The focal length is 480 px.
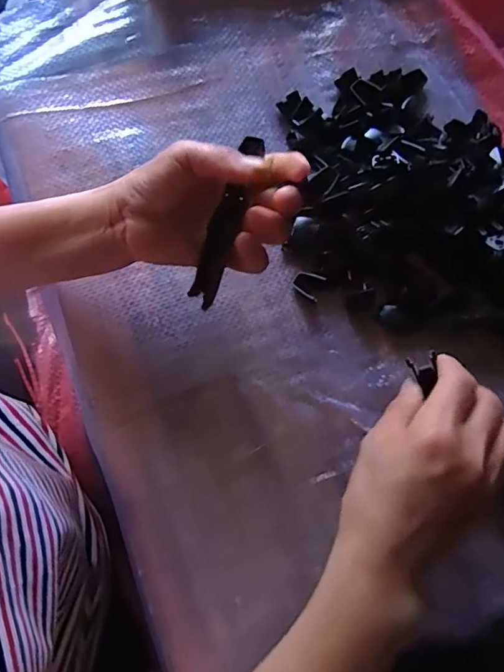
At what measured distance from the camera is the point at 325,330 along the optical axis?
367 millimetres

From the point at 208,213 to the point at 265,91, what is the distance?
0.563 ft

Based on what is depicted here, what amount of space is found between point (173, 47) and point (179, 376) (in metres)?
0.272

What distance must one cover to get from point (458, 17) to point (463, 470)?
15.44 inches

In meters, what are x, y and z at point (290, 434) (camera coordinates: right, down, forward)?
(0.026, 0.066, 0.352)

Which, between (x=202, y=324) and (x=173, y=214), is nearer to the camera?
(x=173, y=214)

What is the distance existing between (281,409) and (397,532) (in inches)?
4.53

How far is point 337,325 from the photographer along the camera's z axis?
0.369m

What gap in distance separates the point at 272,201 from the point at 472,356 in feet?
0.677

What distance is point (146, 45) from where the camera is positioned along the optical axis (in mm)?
370

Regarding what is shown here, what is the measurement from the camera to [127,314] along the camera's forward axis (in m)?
0.345

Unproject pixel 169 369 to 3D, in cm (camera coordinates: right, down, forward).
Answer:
(-5.9, 2.2, 34.7)

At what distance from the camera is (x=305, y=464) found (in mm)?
350

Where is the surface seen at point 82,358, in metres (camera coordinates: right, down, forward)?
(-0.118, 0.014, 0.336)

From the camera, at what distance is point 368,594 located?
264 mm

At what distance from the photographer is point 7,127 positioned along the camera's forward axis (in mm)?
351

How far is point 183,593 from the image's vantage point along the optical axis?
1.058 ft

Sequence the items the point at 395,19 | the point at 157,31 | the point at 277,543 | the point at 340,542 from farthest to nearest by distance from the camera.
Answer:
the point at 395,19
the point at 157,31
the point at 277,543
the point at 340,542

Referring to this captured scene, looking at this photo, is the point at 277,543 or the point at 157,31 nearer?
the point at 277,543

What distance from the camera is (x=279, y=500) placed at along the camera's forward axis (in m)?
0.341

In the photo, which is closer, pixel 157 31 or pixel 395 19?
pixel 157 31

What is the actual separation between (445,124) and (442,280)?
146 millimetres

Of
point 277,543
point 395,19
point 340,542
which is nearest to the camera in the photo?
point 340,542
